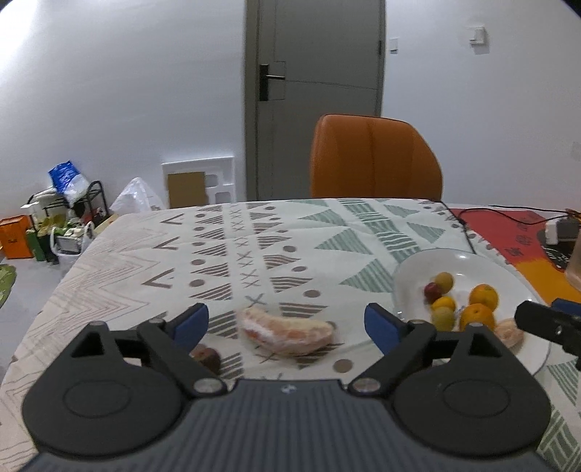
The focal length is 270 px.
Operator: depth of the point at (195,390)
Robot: about 5.7 cm
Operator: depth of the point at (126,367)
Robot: about 5.8 cm
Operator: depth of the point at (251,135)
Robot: about 154.2 cm
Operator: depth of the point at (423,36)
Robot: about 97.6 cm
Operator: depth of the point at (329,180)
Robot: about 68.6 cm
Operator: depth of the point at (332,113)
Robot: about 155.1 cm
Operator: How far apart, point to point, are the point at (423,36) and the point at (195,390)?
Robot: about 162.9 cm
